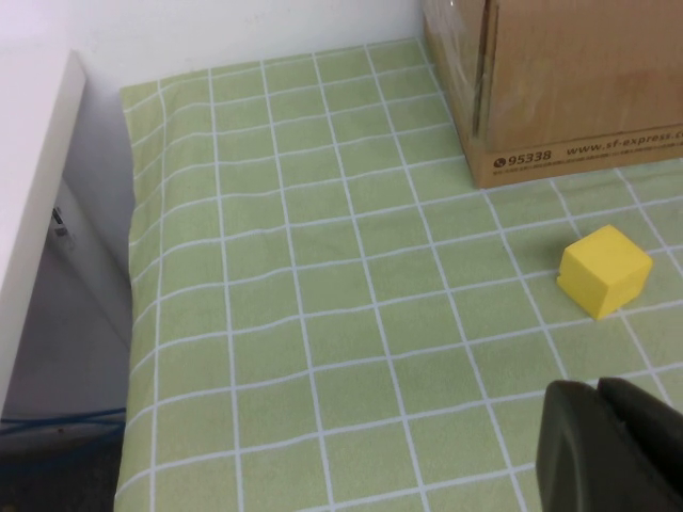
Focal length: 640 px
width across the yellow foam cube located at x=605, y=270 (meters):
0.049
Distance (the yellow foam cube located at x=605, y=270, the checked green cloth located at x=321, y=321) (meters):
0.175
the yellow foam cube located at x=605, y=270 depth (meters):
0.379
